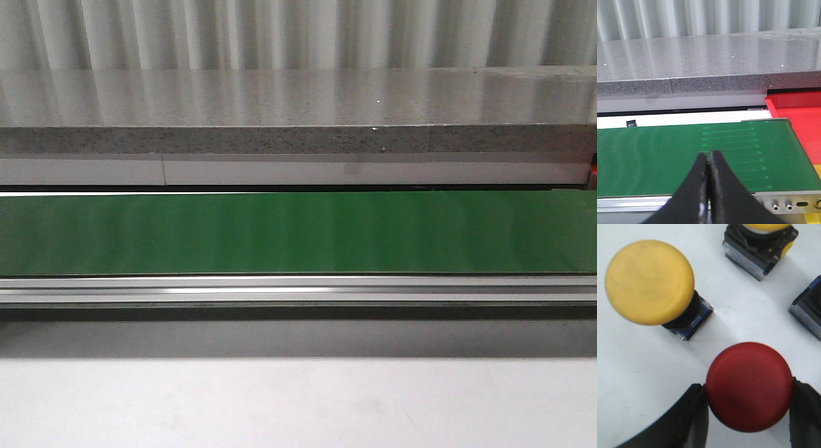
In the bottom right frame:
The span of the yellow button seen at (650,281) from edge to edge is 1.5 inches.
